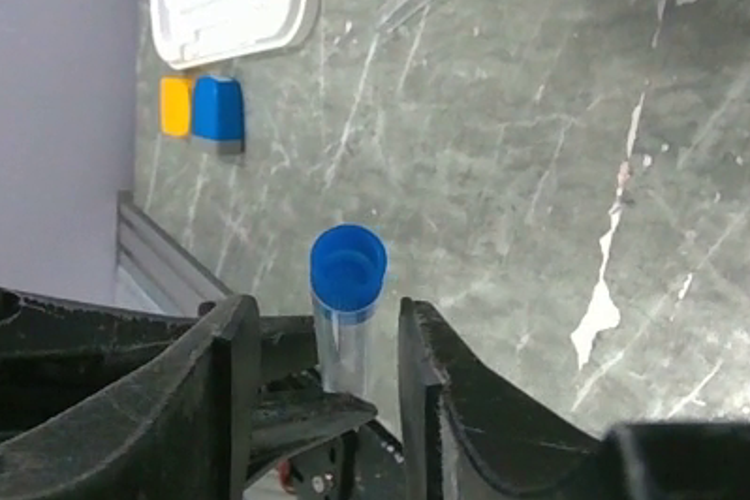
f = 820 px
Question: From the camera's view, which side of the blue block at column 215, row 93 faces away from the blue cap at column 348, row 260, right or left, so a sideways reach there won't hit the blue cap at column 348, row 260?
(A) left
(B) right
Answer: A

Question: Would pulling the blue block at column 215, row 93 to the left bring it closer to the centre of the photo?
(A) no
(B) yes
Answer: A

Question: Someone says the blue cap at column 348, row 260 is nearer to the camera than the blue block at column 215, row 93. Are they right?
(A) no
(B) yes
Answer: B

